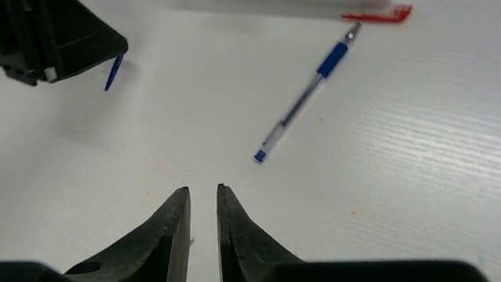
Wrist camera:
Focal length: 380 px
Measured at the fingertips, my distance to the blue pen located at [341, 47] is 0.207 metres.
